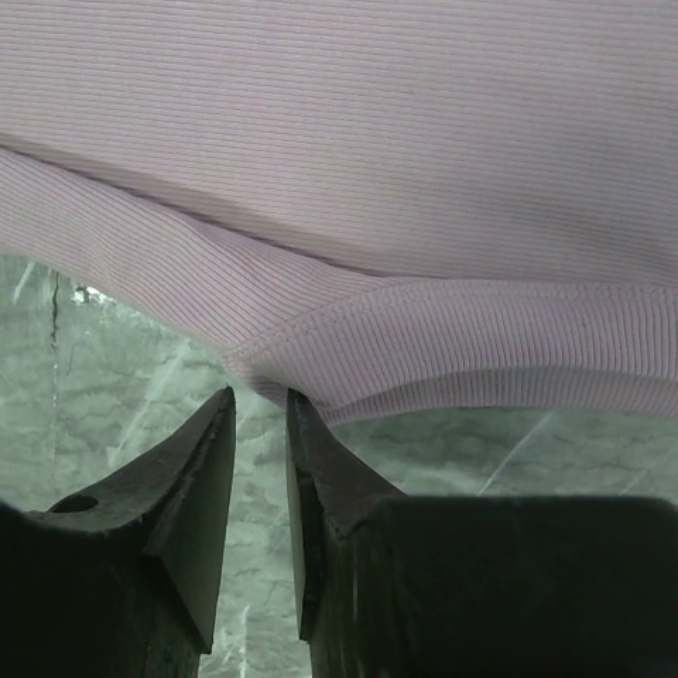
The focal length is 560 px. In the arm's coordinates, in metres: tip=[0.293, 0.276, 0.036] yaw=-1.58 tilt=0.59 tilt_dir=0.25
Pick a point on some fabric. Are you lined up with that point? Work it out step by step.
Fabric: pixel (406, 205)
Where the gripper would land: (268, 387)
Gap right in the image ≈ 0.036 m
Gap up in the image ≈ 0.051 m
Image right, in the arm's axes = (cos(yaw), sin(yaw)) = (cos(-1.58), sin(-1.58)) = (-0.009, -1.000)
Image up, in the arm's axes = (-sin(yaw), cos(yaw)) = (1.000, -0.009)
Move = gap right × image right + gap up × image up = 0.036 × (-0.009, -1.000) + 0.051 × (1.000, -0.009) = (0.051, -0.036) m
New position = tip + move = (0.293, 0.276) + (0.051, -0.036) = (0.344, 0.240) m
Length of the move = √(0.051² + (-0.036)²) = 0.062 m
Lined up (within 0.02 m)? 0.062 ≥ 0.02, so no
